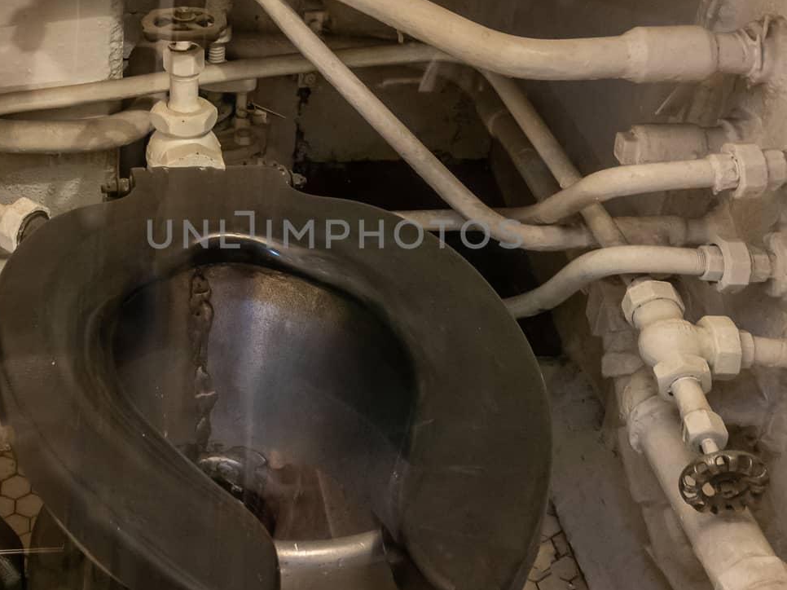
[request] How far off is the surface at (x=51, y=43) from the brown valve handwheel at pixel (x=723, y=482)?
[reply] Roughly 2.2 ft in a straight line.
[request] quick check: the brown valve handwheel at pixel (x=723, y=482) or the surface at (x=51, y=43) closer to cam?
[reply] Going with the brown valve handwheel at pixel (x=723, y=482).
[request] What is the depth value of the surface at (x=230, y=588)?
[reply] It's roughly 3.6 ft from the lens.
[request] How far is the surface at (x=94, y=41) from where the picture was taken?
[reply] Maybe 4.9 ft.
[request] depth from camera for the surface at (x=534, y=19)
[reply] I'd say 5.0 ft.
